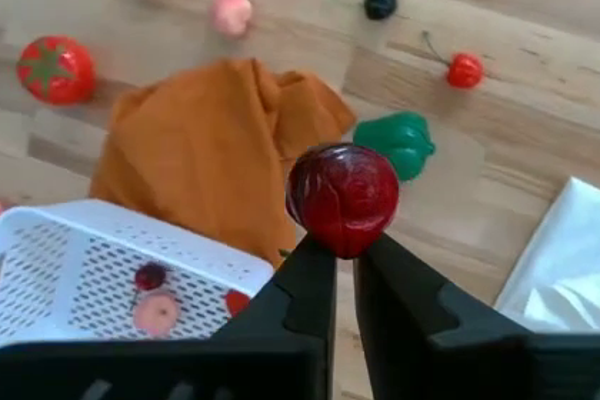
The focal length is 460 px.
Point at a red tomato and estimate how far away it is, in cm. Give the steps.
Position in the image: (55, 69)
Opposite edges: (56, 36), (56, 105)
Size in pixels = 105 - 36 = 69 px
Real size: about 5.2 cm
Distance = focal length * real size / size in pixels = 460 * 5.2 / 69 = 34.7 cm
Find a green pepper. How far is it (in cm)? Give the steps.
Position in the image: (400, 140)
Opposite edges: (375, 119), (426, 160)
Size in pixels = sqrt((426 - 375)^2 + (160 - 119)^2) = 65 px
Real size: about 4.5 cm
Distance = focal length * real size / size in pixels = 460 * 4.5 / 65 = 31.8 cm
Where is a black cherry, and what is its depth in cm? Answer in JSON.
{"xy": [379, 3], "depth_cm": 33.3}
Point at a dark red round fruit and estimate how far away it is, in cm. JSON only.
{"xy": [342, 196], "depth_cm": 9.2}
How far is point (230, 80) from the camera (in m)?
0.36
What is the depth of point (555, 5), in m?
0.33
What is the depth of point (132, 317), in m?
0.39
